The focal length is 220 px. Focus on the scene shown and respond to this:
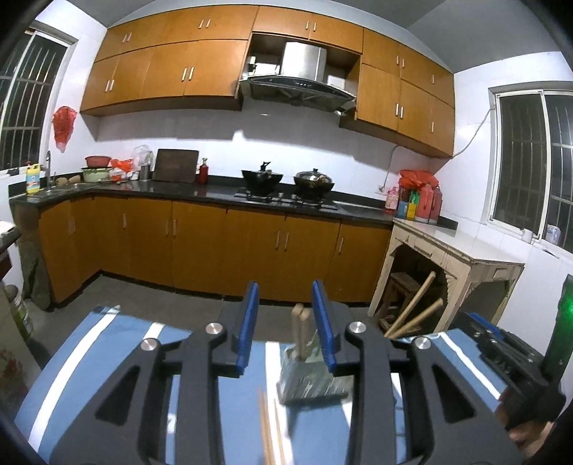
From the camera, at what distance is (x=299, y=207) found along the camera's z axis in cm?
140.1

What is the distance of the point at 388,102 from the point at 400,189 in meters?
0.857

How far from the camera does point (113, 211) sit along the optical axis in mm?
1237

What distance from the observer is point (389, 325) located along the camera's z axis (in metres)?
1.331

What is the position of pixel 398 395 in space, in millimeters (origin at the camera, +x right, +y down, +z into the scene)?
(222, 320, 304)

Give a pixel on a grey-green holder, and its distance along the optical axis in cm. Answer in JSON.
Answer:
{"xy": [307, 372], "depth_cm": 25.4}

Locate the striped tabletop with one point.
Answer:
[107,358]

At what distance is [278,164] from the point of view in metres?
1.824

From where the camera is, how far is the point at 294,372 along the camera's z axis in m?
0.251

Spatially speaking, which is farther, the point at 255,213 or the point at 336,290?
the point at 336,290

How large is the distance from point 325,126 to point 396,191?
91.0 centimetres

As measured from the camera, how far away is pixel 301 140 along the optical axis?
178.4 cm

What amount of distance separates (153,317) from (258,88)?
176.4cm

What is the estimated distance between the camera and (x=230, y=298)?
1.565 m

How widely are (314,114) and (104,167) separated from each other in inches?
78.19

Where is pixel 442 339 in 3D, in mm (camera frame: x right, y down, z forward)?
(462, 314, 470)

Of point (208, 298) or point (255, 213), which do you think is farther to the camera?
point (208, 298)

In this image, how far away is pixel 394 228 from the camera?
1.413 m

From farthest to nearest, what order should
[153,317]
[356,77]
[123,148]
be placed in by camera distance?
[123,148], [356,77], [153,317]
